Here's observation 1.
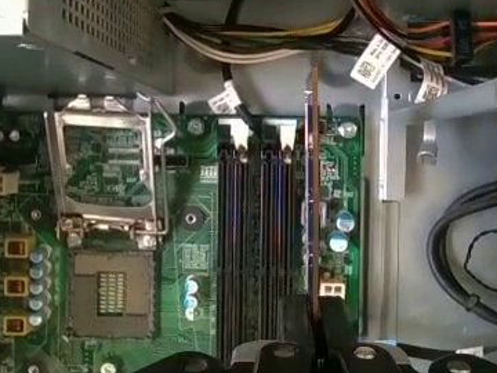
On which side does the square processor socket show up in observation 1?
left

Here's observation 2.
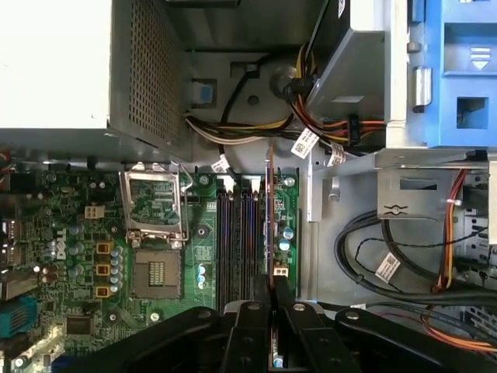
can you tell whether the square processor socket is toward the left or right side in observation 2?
left

